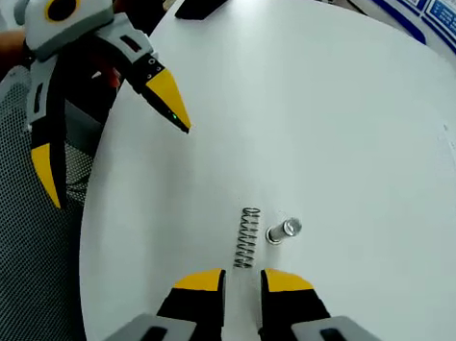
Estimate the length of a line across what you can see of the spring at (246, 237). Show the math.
True size ≈ 5.3 cm
Edge pixels: (242, 267), (252, 207)
Size in pixels = sqrt((252 - 242)^2 + (267 - 207)^2) = 61 px
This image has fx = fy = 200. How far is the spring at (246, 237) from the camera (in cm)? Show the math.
Depth = focal length * true size / size in pixels = 200 * 5.3 / 61 = 17.4 cm
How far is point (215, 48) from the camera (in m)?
0.272
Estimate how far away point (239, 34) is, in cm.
29.3
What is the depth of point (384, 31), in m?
0.393
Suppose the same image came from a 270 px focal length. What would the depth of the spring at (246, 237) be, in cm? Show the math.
Depth = focal length * true size / size in pixels = 270 * 5.3 / 61 = 23.5 cm
